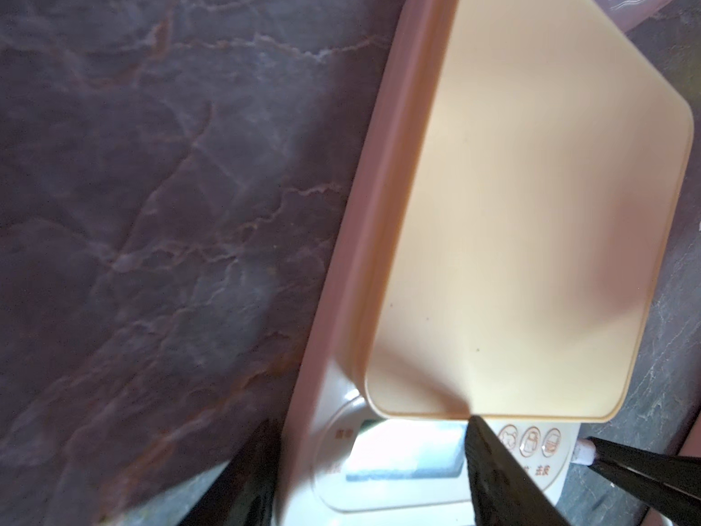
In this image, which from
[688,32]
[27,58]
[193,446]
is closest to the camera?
[27,58]

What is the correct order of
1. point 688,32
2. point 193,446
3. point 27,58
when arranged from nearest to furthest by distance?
point 27,58 → point 193,446 → point 688,32

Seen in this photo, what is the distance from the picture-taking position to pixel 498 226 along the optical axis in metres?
0.09

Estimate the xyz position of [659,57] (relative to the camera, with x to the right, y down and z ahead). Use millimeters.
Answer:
(175, -109, 159)

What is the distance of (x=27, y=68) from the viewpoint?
7.2 cm

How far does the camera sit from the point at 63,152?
0.08 meters

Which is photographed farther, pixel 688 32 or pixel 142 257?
pixel 688 32

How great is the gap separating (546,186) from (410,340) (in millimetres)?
65

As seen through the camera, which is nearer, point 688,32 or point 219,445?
point 219,445

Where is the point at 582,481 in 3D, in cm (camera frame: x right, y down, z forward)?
(14.5, 12.8, 18.1)

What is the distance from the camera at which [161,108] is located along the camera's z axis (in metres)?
0.08

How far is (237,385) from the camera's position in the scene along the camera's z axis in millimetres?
96

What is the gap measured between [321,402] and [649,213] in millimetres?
145

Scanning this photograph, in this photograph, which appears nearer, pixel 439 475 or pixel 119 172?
pixel 119 172

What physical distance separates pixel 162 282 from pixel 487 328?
0.311ft

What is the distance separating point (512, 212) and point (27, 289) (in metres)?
0.13

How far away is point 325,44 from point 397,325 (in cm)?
8.1

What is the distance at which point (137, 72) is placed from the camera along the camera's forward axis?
79mm

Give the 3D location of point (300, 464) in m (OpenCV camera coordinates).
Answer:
(-0.013, 0.051, 0.085)

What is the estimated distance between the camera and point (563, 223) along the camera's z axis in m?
0.10

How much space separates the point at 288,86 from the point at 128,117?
4.1 cm

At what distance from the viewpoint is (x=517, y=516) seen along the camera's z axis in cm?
5.9

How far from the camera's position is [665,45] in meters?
0.16
